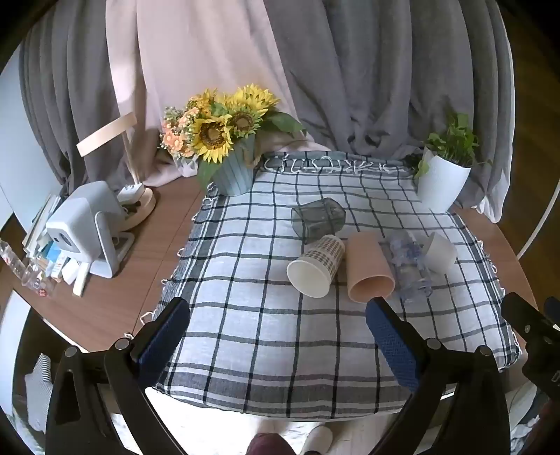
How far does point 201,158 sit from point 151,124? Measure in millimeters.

359 millimetres

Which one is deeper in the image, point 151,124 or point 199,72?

Point 151,124

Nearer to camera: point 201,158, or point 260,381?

Point 260,381

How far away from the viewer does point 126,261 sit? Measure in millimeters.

417 millimetres

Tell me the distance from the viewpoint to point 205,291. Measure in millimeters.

355 millimetres

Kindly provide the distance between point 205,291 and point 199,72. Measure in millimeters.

522 millimetres

